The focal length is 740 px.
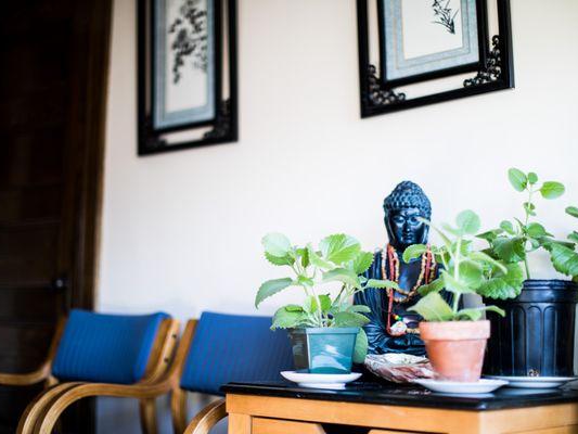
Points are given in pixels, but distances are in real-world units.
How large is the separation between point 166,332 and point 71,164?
3.44ft

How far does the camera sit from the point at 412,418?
155 centimetres

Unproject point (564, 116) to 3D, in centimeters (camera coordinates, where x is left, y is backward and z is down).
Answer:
(-81, -217, -29)

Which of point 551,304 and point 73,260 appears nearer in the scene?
point 551,304

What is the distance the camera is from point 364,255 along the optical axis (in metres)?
1.97

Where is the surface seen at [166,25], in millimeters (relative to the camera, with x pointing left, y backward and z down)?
(541, -3279, -845)

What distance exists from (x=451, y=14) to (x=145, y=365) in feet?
5.53

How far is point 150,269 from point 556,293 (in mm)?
1868

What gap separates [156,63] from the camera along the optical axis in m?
3.27

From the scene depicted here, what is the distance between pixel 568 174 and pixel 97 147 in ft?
6.98

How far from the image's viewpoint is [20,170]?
144 inches

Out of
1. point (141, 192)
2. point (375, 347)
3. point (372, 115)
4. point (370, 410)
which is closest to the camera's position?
point (370, 410)

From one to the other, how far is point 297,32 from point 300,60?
11cm

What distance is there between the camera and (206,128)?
307cm

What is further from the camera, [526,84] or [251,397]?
[526,84]

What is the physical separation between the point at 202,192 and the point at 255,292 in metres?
0.51

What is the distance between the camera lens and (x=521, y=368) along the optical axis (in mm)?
1824

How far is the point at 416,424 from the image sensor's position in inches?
60.7

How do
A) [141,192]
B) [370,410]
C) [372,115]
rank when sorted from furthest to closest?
[141,192] → [372,115] → [370,410]

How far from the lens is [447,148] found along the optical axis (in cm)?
239

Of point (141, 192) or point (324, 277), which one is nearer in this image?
point (324, 277)

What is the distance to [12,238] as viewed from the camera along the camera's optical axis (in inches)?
144

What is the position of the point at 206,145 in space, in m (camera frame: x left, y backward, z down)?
(0.34, -3.05, -0.29)
